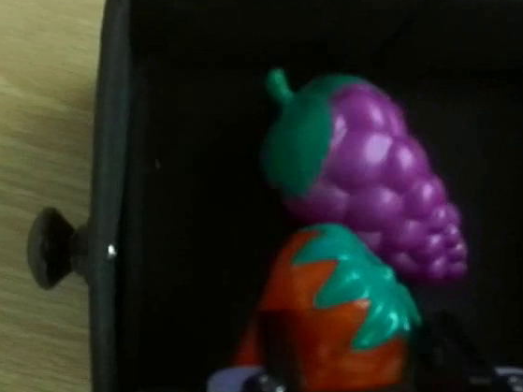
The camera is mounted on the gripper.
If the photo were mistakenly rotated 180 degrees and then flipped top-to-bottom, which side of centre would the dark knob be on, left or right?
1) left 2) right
2) right
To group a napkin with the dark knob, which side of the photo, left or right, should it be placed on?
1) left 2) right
1) left
